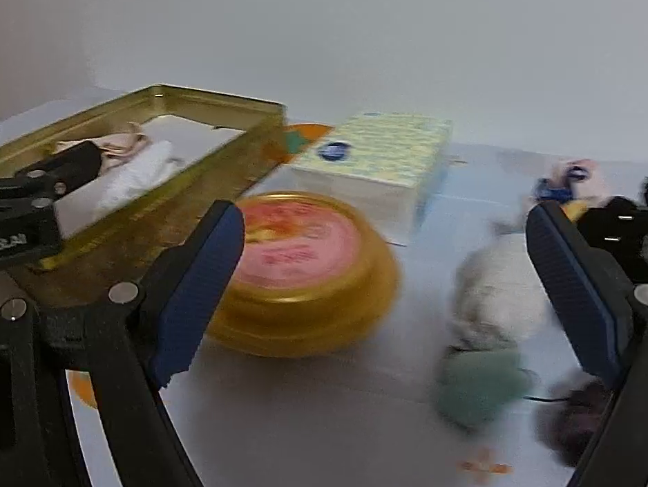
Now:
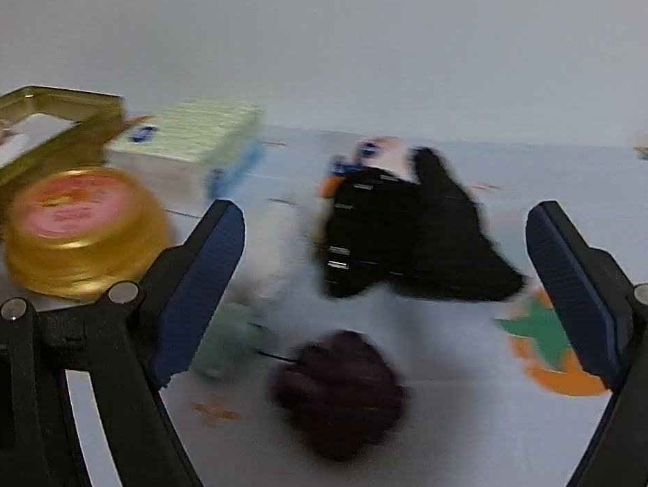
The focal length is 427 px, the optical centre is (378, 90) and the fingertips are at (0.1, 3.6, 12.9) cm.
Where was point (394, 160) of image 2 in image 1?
[600, 184]
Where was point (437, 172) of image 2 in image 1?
out of view
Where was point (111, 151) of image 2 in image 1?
[299, 169]
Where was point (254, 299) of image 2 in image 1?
[518, 341]
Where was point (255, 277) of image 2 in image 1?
[526, 318]
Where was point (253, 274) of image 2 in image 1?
[519, 314]
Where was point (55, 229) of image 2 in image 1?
[272, 275]
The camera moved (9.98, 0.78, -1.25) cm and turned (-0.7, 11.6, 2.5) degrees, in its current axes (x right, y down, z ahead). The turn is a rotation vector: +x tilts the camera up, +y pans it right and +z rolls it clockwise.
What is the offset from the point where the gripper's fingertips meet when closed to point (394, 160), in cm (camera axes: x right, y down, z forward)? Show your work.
In image 1: (600, 184)
Lens distortion: too large to triangulate
Depth by eye ≈ 34.7 cm
Right of the camera = (x - centre x) × depth / focal length = (394 - 378) × 34.7 / 427 = 1.3 cm
Down from the camera = (y - centre y) × depth / focal length = (160 - 90) × 34.7 / 427 = 5.7 cm
From the fingertips = (right, down, depth) - fingertips = (1.3, 5.7, 34.7) - (0.1, 3.6, 12.9) = (1.2, 2.1, 21.8) cm
If I closed now, would that point be between the fingertips? no
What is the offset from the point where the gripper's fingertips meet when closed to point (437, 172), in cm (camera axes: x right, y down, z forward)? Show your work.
In image 1: out of view, so can't triangulate
Depth by eye ≈ 25.2 cm
Right of the camera = (x - centre x) × depth / focal length = (437 - 378) × 25.2 / 427 = 3.5 cm
Down from the camera = (y - centre y) × depth / focal length = (172 - 90) × 25.2 / 427 = 4.8 cm
From the fingertips = (right, down, depth) - fingertips = (3.5, 4.8, 25.2) - (0.1, 3.6, 12.9) = (3.4, 1.2, 12.3) cm
If I closed now, would that point be between the fingertips? no
